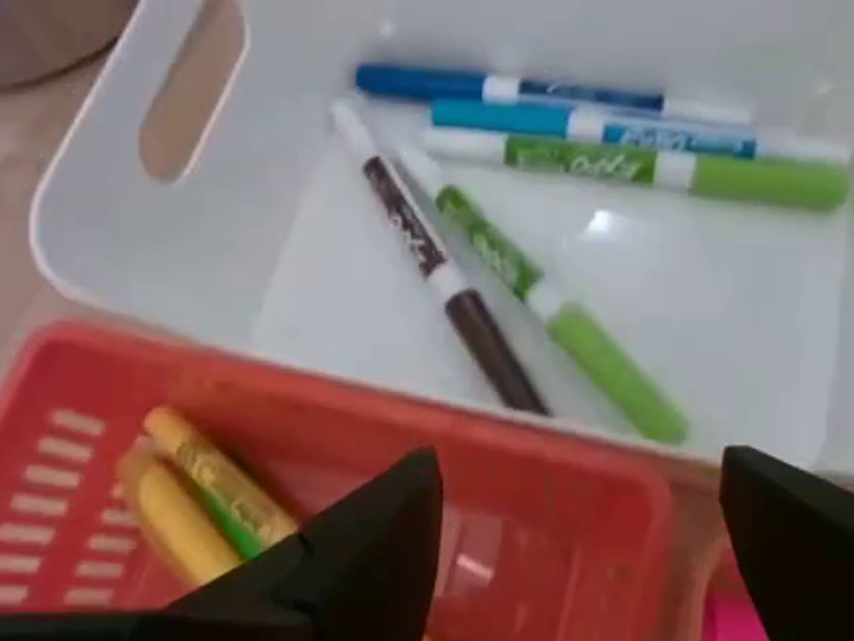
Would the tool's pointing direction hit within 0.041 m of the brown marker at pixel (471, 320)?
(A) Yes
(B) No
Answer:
A
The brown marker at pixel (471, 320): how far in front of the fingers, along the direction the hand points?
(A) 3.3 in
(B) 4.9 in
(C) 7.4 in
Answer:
A
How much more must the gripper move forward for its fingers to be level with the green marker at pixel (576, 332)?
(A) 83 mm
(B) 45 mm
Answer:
A
